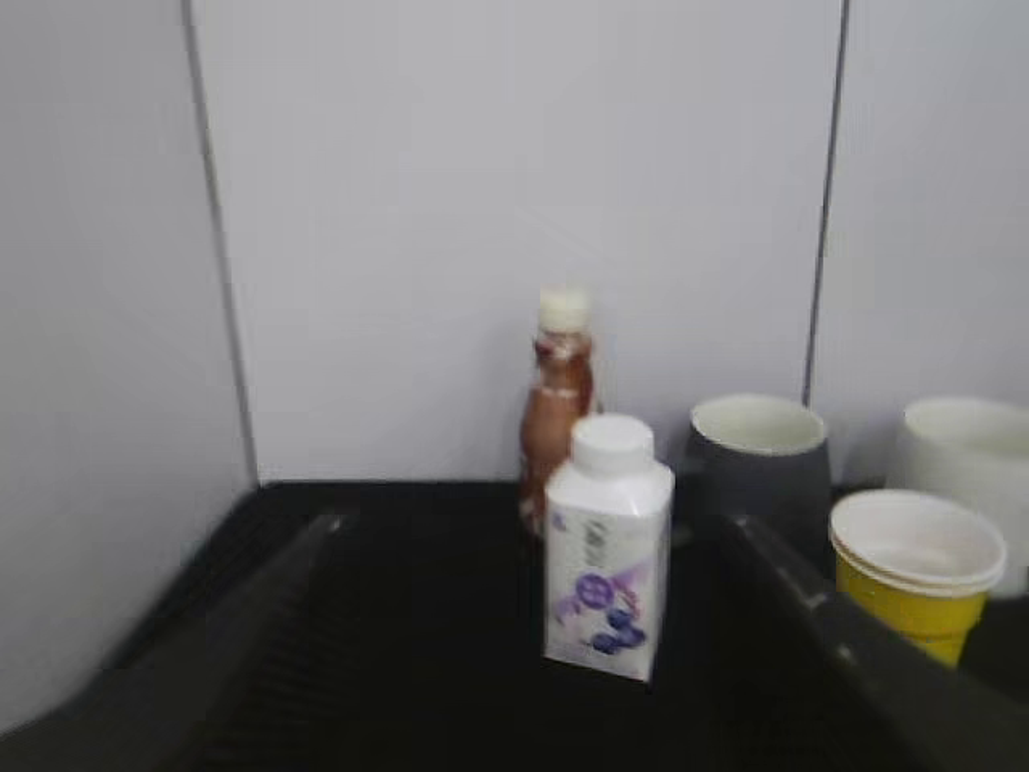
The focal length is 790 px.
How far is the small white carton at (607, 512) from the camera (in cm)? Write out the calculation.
Real span ≈ 13.1 cm
Opposite edges: (596, 671), (614, 414)
Span in pixels = √((614 - 596)² + (671 - 414)²) = 258 px
Depth = focal length · real span / span in pixels = 790 · 13.1 / 258 = 40.1 cm
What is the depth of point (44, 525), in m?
0.394
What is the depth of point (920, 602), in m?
0.351
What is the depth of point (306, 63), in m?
0.535
